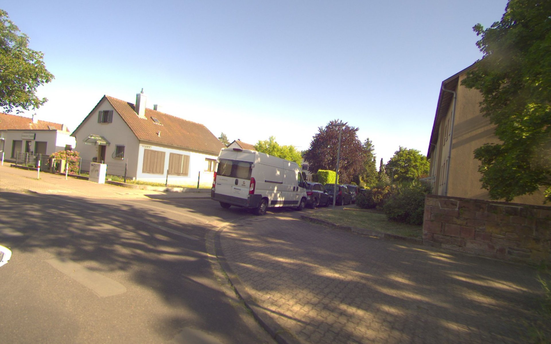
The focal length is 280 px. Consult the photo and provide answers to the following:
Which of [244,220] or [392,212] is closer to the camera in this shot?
[244,220]

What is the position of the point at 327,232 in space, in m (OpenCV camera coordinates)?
(1.55, 1.54, 8.64)

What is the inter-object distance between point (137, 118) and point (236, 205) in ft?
51.1

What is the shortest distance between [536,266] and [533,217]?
3.65ft

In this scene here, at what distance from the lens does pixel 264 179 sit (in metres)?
11.2

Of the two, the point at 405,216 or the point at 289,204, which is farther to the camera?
the point at 289,204

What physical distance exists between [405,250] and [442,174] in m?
14.3

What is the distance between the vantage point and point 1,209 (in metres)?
7.04

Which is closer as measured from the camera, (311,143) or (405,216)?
(405,216)

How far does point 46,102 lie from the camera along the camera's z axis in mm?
14976

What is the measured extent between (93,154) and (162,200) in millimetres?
13761

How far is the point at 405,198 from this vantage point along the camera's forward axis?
430 inches

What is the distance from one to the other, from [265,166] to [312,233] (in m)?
3.94

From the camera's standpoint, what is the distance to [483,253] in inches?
285

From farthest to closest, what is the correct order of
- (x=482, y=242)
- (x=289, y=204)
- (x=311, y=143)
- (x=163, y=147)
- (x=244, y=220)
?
(x=311, y=143) > (x=163, y=147) > (x=289, y=204) > (x=244, y=220) > (x=482, y=242)

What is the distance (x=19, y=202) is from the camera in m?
8.28

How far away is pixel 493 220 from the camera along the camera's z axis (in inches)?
281

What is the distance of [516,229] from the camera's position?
6919 mm

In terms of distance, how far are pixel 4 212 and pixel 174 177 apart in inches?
639

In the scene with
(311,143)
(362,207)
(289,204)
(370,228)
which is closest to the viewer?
(370,228)

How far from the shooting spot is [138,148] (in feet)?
65.4

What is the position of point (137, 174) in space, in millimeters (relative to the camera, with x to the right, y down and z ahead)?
(-9890, -368, 20035)

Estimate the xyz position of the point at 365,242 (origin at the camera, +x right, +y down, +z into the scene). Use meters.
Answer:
(2.44, 1.66, 7.78)
